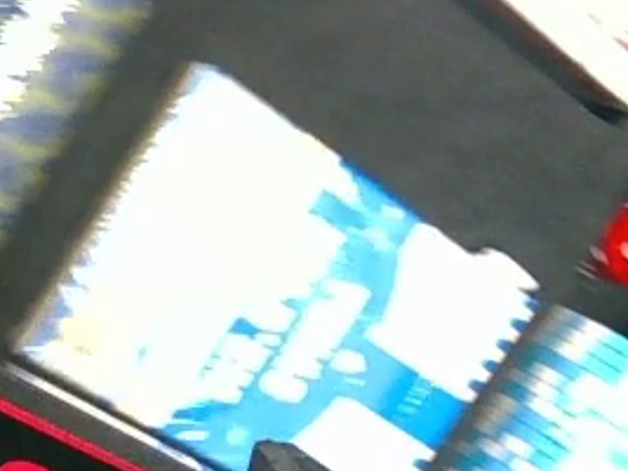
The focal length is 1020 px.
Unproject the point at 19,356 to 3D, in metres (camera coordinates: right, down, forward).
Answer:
(-0.056, 0.023, 0.189)

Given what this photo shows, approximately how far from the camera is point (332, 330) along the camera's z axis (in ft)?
0.704

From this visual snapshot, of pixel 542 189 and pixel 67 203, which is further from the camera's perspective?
pixel 542 189

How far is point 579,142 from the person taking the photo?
243 mm

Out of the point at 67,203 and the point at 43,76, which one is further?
the point at 67,203

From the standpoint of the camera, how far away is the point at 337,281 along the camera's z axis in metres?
0.213

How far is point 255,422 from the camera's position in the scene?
21.1 centimetres

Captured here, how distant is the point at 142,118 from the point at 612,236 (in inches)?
4.53

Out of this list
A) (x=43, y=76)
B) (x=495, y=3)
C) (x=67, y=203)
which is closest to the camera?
(x=43, y=76)

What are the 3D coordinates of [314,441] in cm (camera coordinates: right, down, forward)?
(0.0, 4.3, 21.7)

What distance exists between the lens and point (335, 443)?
22.0cm

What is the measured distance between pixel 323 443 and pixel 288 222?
0.158 feet

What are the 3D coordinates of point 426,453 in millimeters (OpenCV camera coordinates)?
(23, 47, 229)

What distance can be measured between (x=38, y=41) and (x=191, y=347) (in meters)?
0.067

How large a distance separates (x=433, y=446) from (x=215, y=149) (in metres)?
0.082

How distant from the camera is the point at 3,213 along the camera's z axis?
0.180 metres

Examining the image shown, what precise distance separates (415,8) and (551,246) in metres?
0.062

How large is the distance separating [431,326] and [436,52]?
0.183 ft

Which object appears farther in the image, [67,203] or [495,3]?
[495,3]

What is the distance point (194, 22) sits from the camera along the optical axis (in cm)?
20.1

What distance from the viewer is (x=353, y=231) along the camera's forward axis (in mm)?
213

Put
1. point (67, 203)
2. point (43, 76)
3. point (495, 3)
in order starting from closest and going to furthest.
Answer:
point (43, 76) → point (67, 203) → point (495, 3)

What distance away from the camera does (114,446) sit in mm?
136
